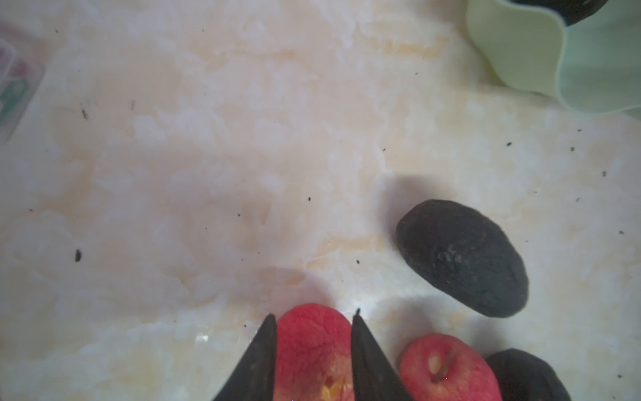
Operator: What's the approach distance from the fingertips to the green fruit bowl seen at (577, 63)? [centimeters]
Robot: 16.0 centimeters
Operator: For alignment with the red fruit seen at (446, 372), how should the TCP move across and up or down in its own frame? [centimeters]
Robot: right: 7.7 centimeters, down: 5.1 centimeters
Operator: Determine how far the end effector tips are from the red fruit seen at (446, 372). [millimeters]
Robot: 92 millimeters
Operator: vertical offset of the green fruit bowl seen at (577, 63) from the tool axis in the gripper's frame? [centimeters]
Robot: up: 9.9 centimeters
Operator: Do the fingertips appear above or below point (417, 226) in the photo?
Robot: below
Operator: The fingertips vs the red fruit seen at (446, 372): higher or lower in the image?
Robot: higher
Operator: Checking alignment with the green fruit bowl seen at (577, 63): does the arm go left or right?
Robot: right
